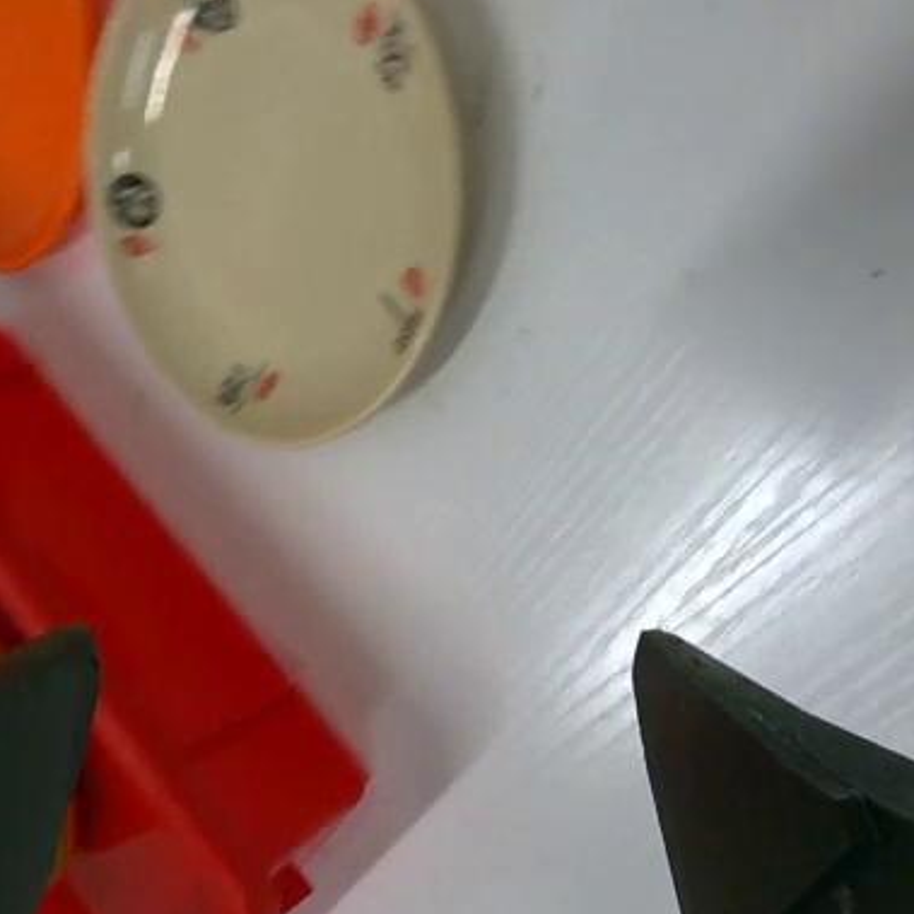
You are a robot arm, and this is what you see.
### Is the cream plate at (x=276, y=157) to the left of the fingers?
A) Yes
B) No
A)

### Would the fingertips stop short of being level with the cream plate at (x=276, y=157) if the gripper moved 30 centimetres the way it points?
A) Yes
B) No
B)

